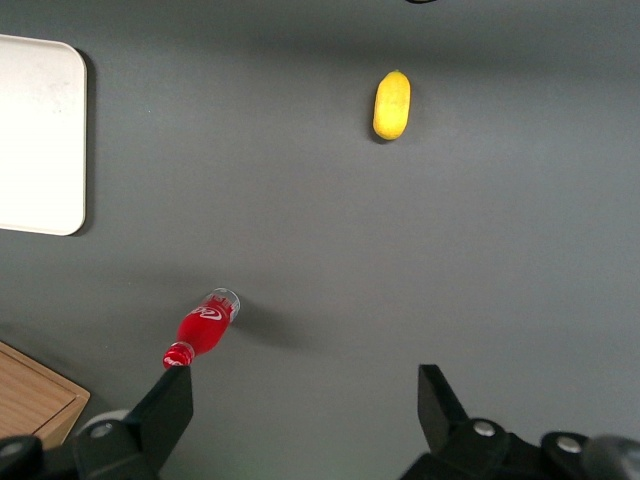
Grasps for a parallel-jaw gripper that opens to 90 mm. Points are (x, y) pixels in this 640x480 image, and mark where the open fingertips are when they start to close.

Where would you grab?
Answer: [[367, 102], [412, 109]]

